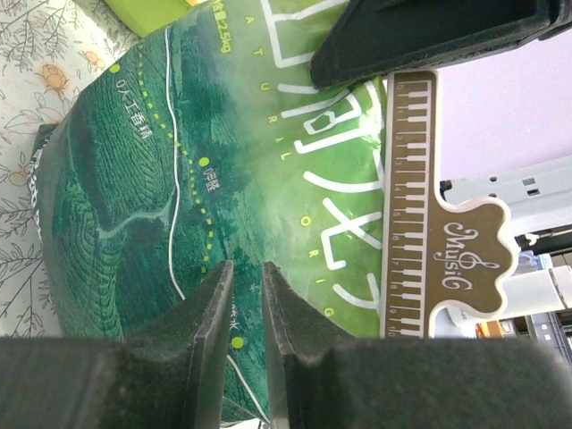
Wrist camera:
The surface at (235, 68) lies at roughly 16.0 cm from the camera.
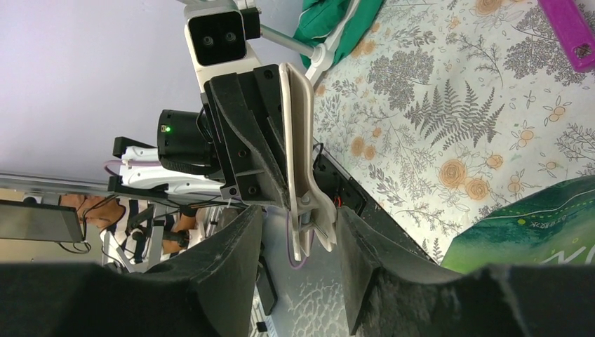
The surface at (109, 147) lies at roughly 73.6 cm from the camera.
